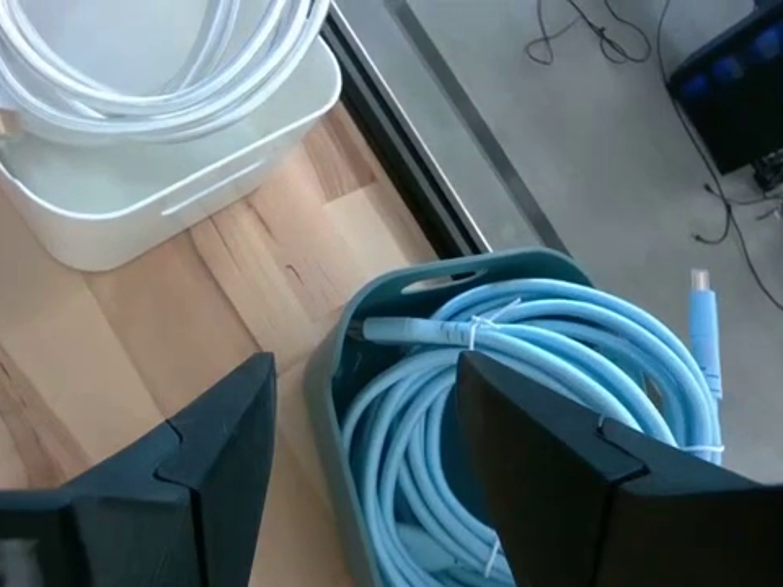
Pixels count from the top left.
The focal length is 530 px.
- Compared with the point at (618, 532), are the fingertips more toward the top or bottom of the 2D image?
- Top.
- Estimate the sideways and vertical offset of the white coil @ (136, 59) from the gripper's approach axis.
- Left: 11.2 centimeters, up: 7.2 centimeters.
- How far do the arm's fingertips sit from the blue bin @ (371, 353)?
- 13.6 centimeters.
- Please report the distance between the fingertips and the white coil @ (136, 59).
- 24.6 centimeters.
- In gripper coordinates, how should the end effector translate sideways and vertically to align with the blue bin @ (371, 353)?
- Right: 0.9 centimeters, down: 5.7 centimeters.
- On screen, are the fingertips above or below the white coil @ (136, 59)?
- Below.
